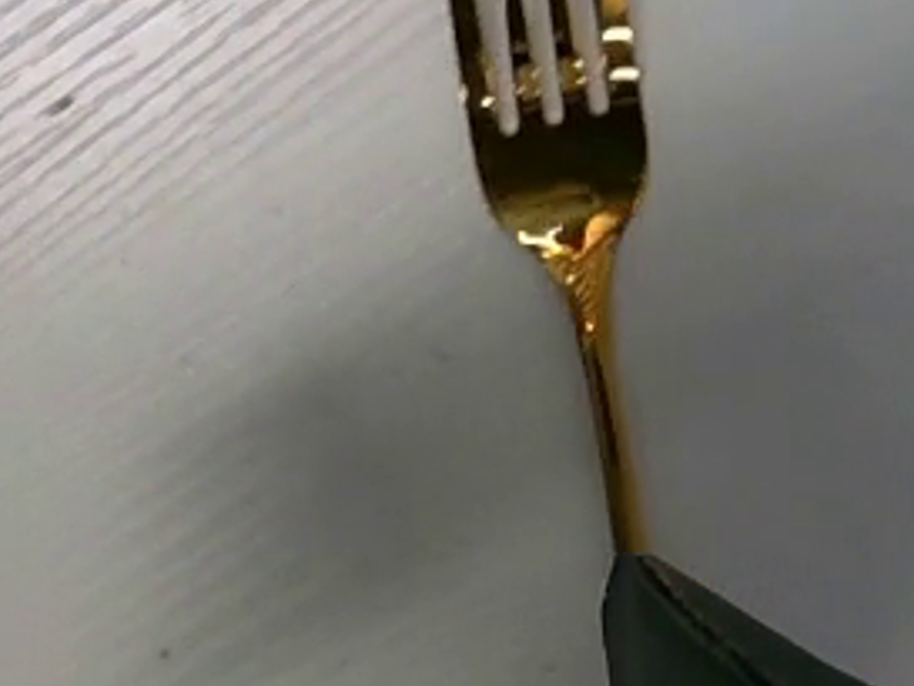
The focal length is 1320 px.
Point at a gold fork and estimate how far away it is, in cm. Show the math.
Pixel: (557, 175)
Opposite edges: (482, 192), (644, 170)
Size in pixels = √((644 − 482)² + (192 − 170)²) = 163 px
Real size ≈ 2.5 cm
Distance = focal length × real size ÷ size in pixels = 1320 × 2.5 ÷ 163 = 20.2 cm
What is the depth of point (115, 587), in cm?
23.6
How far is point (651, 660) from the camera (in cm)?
13.3
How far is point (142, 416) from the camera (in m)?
0.23
